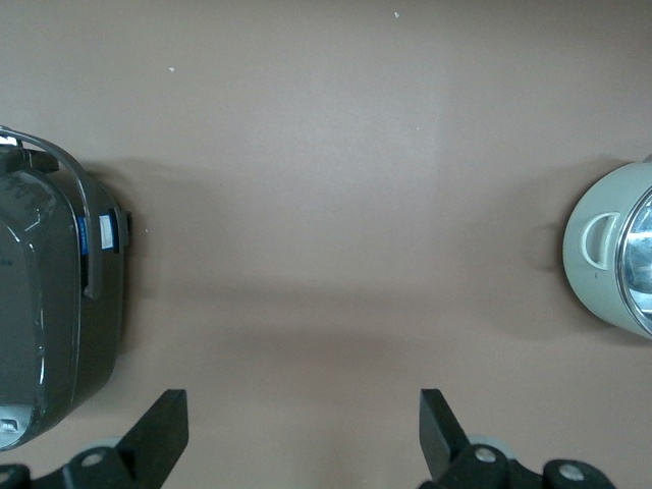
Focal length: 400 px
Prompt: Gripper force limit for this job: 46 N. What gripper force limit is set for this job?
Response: 46 N

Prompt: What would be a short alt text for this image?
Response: Gripper above two objects on a beige surface

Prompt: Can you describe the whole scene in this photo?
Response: A plain beige surface is seen from above, with a dark, glossy appliance-like object with a handle partly in view on the left. On the right, a pale green rounded object with a clear, shiny front is cut off by the edge. Two black gripper fingers reach in from the bottom.

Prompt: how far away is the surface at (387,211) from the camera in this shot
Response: about 0.598 meters

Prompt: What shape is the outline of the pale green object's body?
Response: The visible part of its body has a rounded, curved outline.

